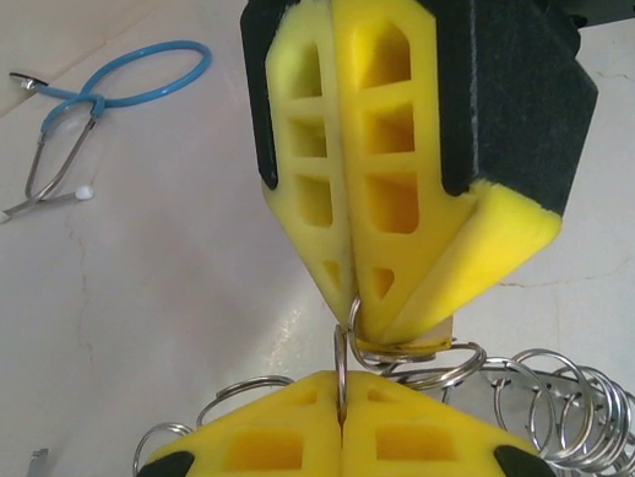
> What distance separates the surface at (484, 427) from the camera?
70mm
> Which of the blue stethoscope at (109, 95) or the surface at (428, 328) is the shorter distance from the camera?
the surface at (428, 328)
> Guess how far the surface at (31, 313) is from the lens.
339mm
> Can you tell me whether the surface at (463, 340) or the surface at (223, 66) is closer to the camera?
the surface at (463, 340)
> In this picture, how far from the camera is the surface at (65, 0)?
644mm
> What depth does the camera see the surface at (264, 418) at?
75mm
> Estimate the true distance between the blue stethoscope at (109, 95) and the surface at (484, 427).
577mm
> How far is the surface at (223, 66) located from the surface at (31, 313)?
331mm
